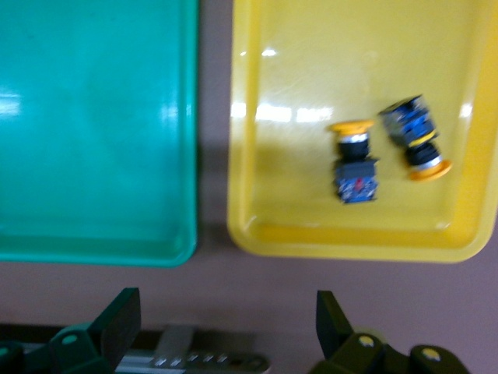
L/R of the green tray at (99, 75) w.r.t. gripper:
left
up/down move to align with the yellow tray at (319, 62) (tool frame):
up by 6.6 inches
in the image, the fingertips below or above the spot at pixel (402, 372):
above
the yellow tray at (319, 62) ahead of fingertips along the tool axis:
5.9 inches
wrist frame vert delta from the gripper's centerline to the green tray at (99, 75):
up by 6.1 inches
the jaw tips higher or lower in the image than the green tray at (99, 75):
lower
